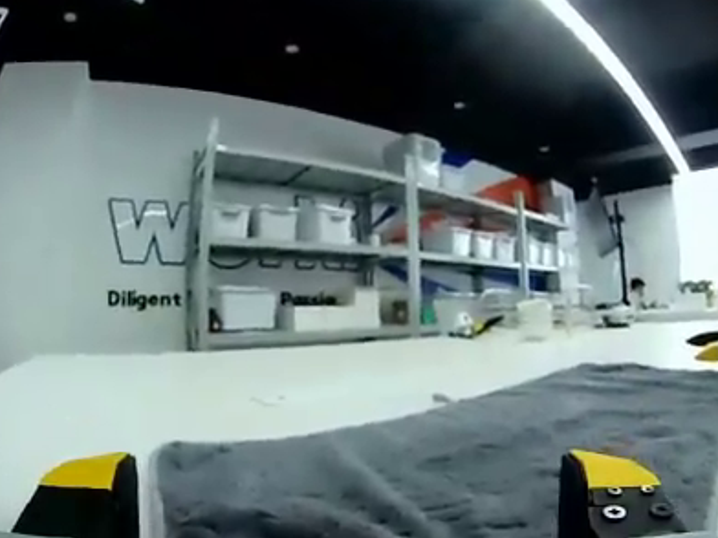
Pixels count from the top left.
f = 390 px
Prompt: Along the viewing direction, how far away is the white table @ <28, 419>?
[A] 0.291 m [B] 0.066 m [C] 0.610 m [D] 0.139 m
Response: A

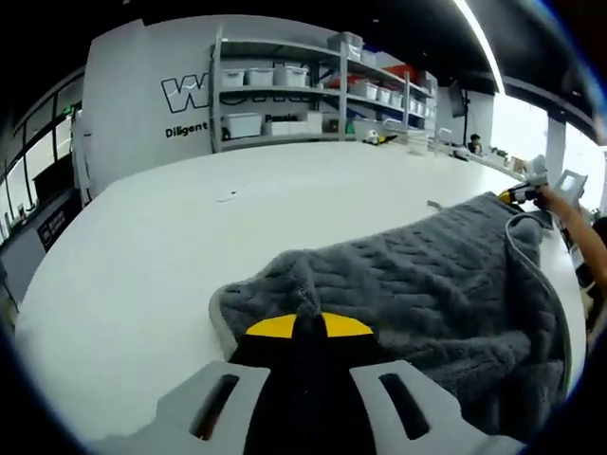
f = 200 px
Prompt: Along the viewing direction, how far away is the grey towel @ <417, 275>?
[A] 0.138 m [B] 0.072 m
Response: A

